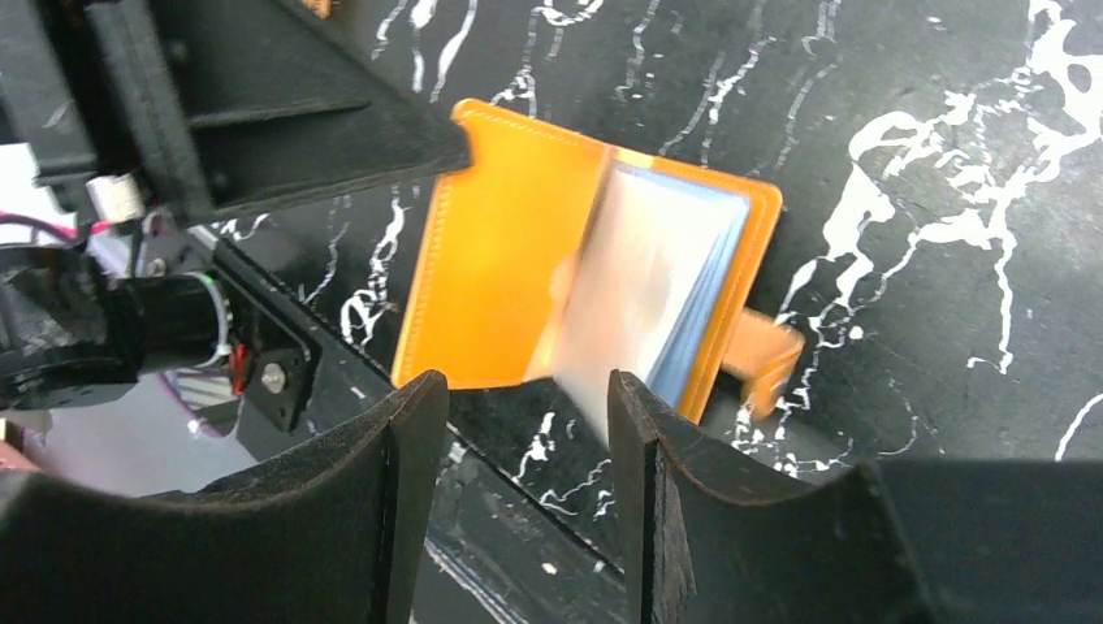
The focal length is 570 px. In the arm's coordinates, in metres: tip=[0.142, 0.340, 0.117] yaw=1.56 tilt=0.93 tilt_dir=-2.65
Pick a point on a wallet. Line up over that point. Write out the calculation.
Wallet: pixel (549, 291)
Where the gripper would land: (625, 351)
Gap right in the image ≈ -0.033 m
Gap up in the image ≈ 0.021 m
Image right, in the arm's axes = (cos(yaw), sin(yaw)) = (cos(1.56), sin(1.56)) = (0.011, 1.000)
Image up, in the arm's axes = (-sin(yaw), cos(yaw)) = (-1.000, 0.011)
Move = gap right × image right + gap up × image up = -0.033 × (0.011, 1.000) + 0.021 × (-1.000, 0.011) = (-0.021, -0.033) m
Goal = tip + move = (0.142, 0.340) + (-0.021, -0.033) = (0.121, 0.307) m
Length of the move = √((-0.021)² + (-0.033)²) = 0.039 m
Lined up already (within 0.02 m)? 0.039 ≥ 0.02, so no
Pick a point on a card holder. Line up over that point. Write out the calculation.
Card holder: pixel (511, 208)
Where the gripper would land: (625, 351)
Gap right in the image ≈ -0.034 m
Gap up in the image ≈ 0.051 m
Image right, in the arm's axes = (cos(yaw), sin(yaw)) = (cos(1.56), sin(1.56)) = (0.011, 1.000)
Image up, in the arm's axes = (-sin(yaw), cos(yaw)) = (-1.000, 0.011)
Move = gap right × image right + gap up × image up = -0.034 × (0.011, 1.000) + 0.051 × (-1.000, 0.011) = (-0.051, -0.033) m
Goal = tip + move = (0.142, 0.340) + (-0.051, -0.033) = (0.091, 0.307) m
Length of the move = √((-0.051)² + (-0.033)²) = 0.061 m
Lined up already (within 0.02 m)? 0.061 ≥ 0.02, so no
